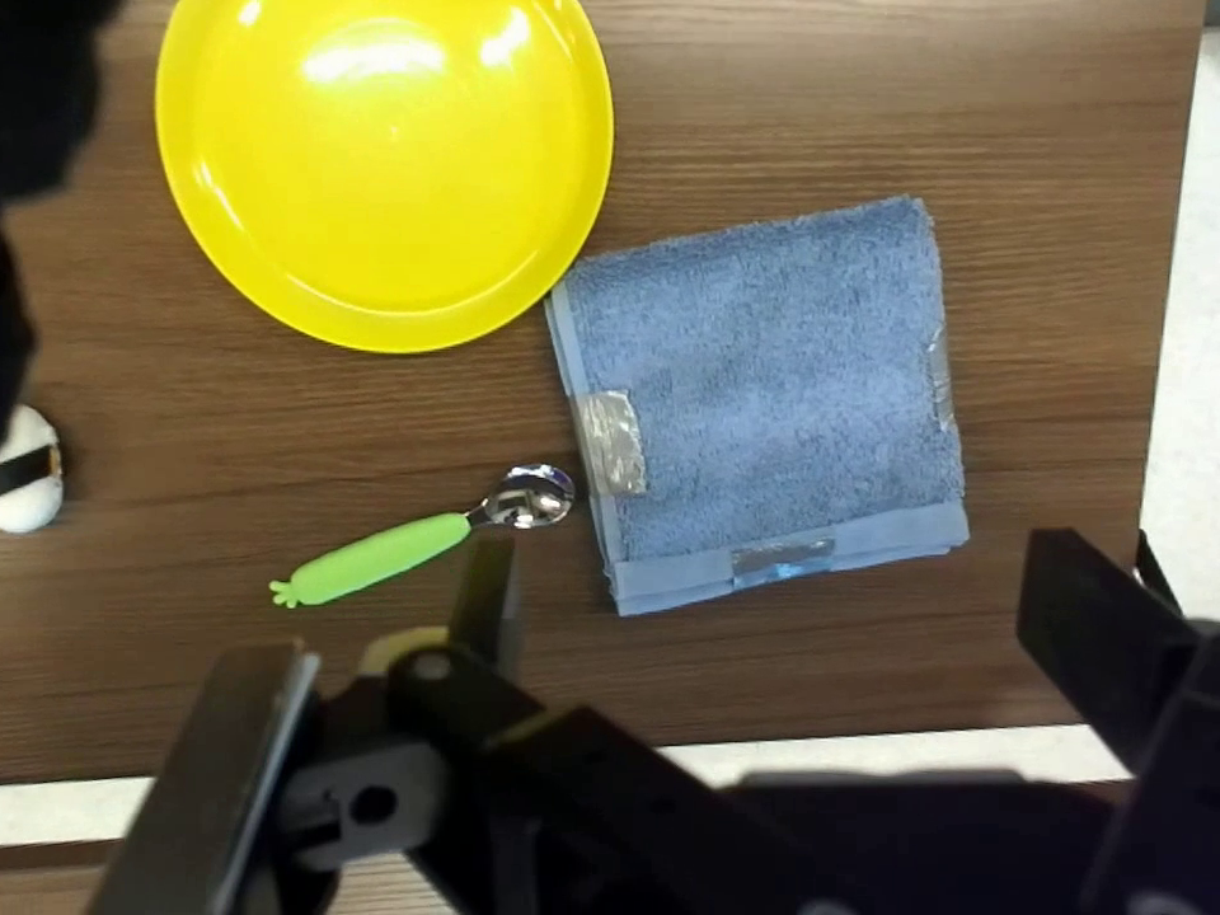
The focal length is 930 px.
Query: the towel, width
[cm]
Result: Approximately 17.6 cm
Query: What's the as-the-crow-flies distance from the table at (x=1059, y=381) to the plate at (x=385, y=179)? [cm]
Result: Approximately 33.3 cm
Query: Quick one: depth of the table? [cm]
Result: Approximately 45.7 cm
